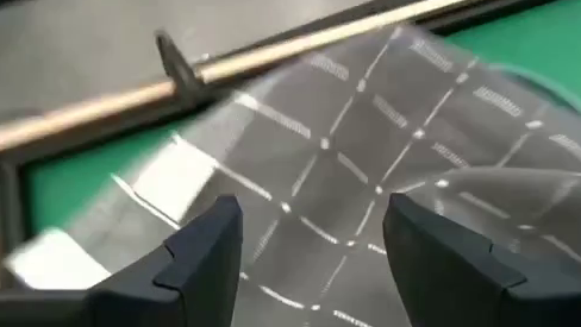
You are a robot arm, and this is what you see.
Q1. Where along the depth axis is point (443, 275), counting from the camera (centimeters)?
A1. 7.6

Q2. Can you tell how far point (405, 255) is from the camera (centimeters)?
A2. 9.2

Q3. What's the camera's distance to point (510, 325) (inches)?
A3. 2.3

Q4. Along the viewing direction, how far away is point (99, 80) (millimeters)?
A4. 1363

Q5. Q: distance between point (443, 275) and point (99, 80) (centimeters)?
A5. 151.4

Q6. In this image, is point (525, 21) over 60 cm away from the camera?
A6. no

